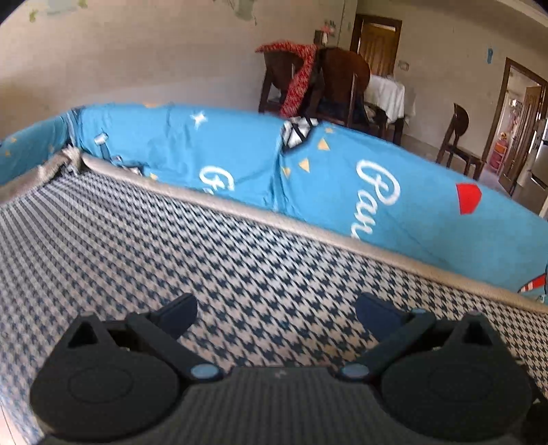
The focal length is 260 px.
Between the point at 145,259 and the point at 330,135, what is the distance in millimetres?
356

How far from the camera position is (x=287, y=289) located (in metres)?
0.332

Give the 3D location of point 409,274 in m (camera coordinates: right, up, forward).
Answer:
(0.213, -0.063, 0.379)

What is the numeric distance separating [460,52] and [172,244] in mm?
4193

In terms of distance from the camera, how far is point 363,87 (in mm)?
1155

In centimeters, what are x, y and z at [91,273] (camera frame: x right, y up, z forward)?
(-28.1, -5.6, 30.2)

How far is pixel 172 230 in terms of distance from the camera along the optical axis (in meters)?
0.395

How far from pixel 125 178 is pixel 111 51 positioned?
0.909 metres

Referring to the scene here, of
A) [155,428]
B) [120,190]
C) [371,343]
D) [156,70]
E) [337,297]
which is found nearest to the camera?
[155,428]

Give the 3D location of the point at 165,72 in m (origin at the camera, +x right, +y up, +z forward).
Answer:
(-0.619, 0.884, 1.071)

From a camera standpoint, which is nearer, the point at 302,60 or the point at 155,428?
the point at 155,428

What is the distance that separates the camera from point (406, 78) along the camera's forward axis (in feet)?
9.619

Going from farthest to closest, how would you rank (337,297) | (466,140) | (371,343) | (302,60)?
(466,140), (302,60), (337,297), (371,343)

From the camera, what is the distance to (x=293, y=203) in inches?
17.14

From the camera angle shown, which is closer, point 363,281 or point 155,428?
point 155,428

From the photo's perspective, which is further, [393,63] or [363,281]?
[393,63]

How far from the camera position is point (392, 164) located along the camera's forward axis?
376mm

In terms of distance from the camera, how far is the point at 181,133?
46.4 cm

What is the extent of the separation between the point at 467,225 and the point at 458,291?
11.7cm

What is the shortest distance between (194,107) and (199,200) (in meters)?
0.202

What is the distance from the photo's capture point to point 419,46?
2.537 m

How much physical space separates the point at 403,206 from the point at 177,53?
4.592 feet

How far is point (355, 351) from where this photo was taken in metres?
0.268
